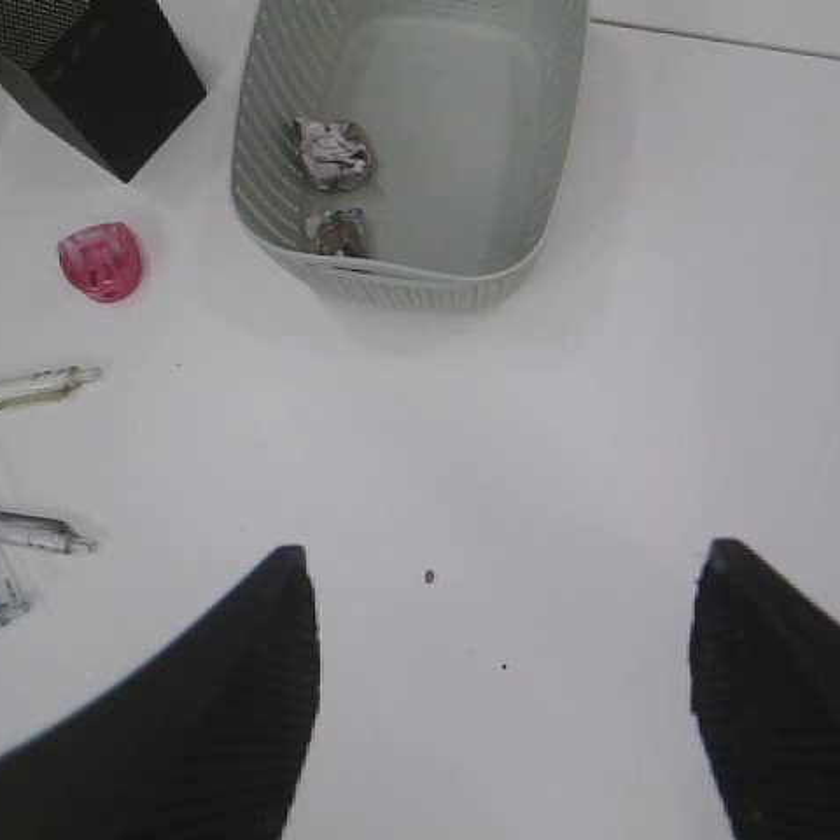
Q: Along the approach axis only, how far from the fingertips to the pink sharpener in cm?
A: about 34.9 cm
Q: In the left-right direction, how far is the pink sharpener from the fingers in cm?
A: left: 20.3 cm
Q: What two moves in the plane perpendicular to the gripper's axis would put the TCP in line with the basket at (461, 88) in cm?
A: left: 1.5 cm, up: 2.4 cm
